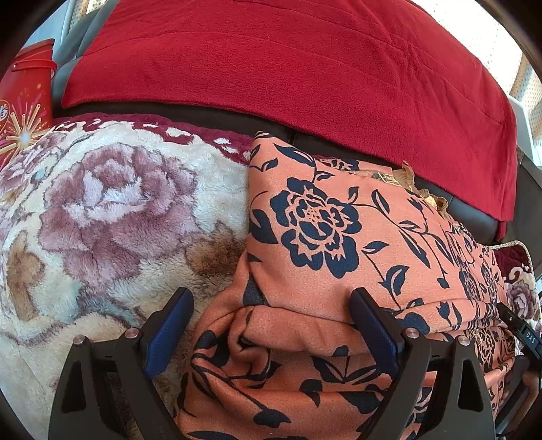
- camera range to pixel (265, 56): 0.227 meters.
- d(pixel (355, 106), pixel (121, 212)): 0.310 meters.
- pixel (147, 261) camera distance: 0.108 meters.
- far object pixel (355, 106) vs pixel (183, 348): Pixel (355, 106).
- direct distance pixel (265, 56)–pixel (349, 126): 0.163 meters.
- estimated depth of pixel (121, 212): 0.116 meters.
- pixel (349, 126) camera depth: 0.255 meters.
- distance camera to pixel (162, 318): 0.075 meters.
